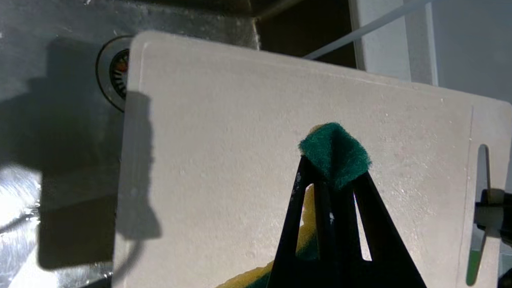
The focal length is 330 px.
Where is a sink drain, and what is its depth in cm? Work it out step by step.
Pixel: (111, 62)
Edges: (108, 101), (115, 37)
Size in the image = sqrt((115 - 108)**2 + (101 - 37)**2) = 64 px
Actual size ~ 9.1 cm
Distance from the camera = focal length * actual size / size in the image = 330 * 9.1 / 64 = 46.9 cm
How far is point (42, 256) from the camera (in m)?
0.390
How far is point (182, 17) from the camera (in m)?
0.532
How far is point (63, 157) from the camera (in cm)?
41.6
